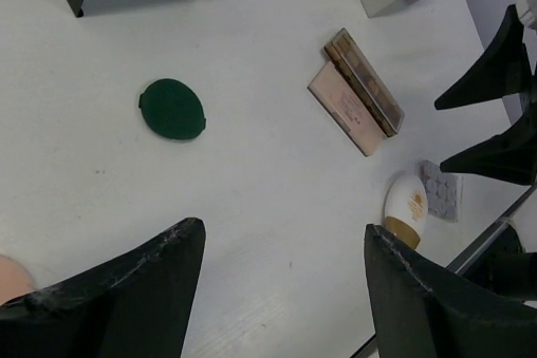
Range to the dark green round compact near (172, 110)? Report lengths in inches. 13.0 in
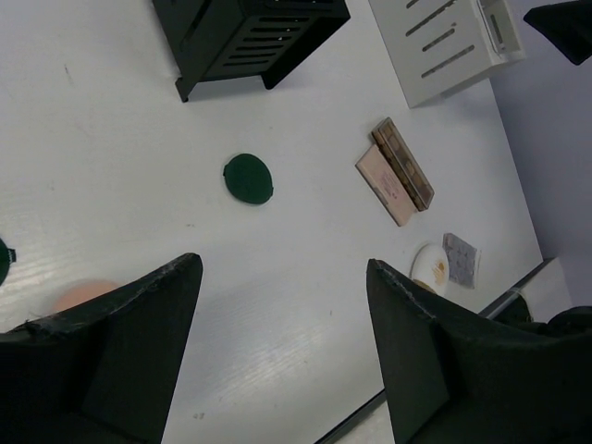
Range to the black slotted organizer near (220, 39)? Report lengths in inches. 10.4 in
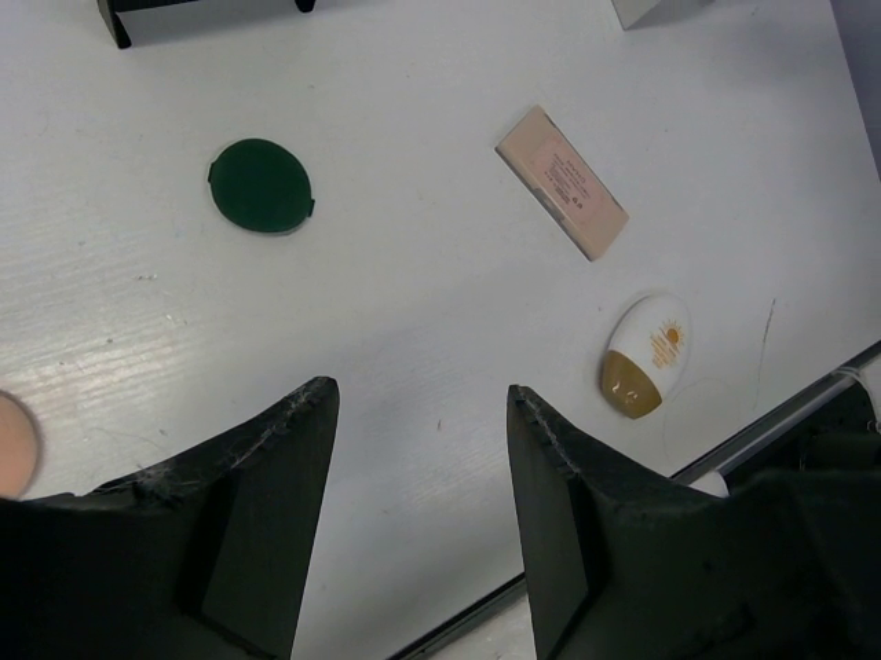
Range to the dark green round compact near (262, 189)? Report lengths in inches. 11.4 in
